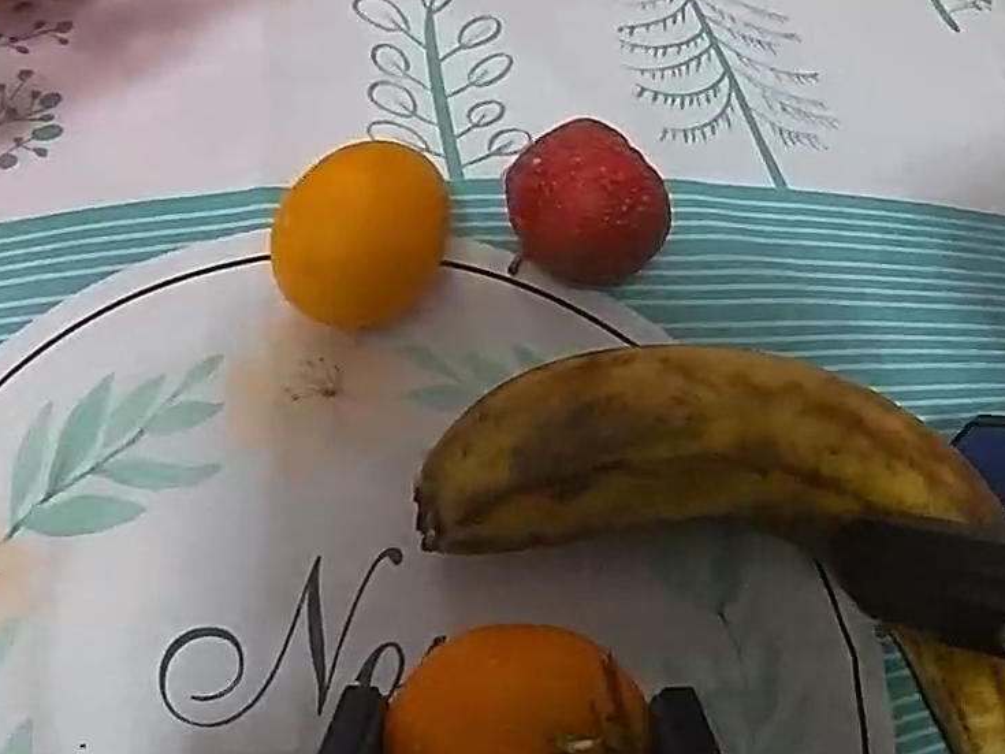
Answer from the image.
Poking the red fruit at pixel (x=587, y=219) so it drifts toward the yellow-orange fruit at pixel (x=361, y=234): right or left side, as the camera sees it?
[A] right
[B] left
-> A
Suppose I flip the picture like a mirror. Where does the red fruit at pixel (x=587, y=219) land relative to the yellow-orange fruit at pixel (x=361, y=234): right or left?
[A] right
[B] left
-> B
